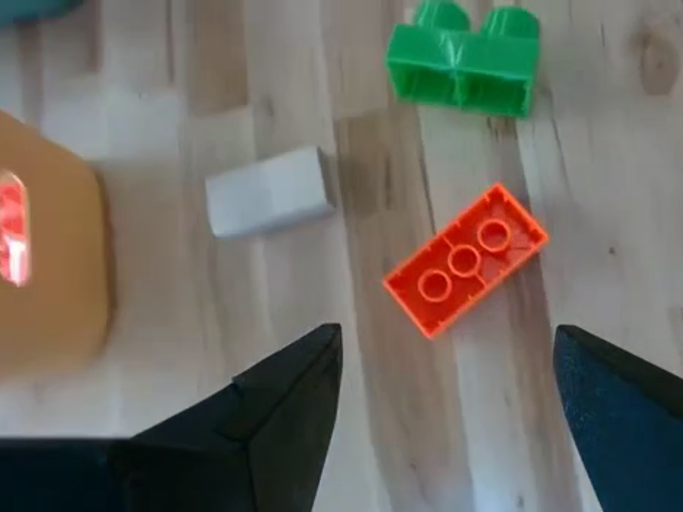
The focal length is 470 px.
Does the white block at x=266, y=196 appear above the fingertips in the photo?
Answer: Yes.
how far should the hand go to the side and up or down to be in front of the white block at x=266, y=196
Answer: Translate 0.081 metres to the left and 0.010 metres up.
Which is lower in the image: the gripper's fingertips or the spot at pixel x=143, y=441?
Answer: In the image, the spot at pixel x=143, y=441 appears lower than the gripper's fingertips.
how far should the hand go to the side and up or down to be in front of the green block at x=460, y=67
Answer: Translate 0.009 metres to the right and 0.066 metres up.
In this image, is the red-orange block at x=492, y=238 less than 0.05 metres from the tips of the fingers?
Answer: no
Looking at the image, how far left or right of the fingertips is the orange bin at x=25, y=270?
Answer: Estimate: 0.176 metres to the left.
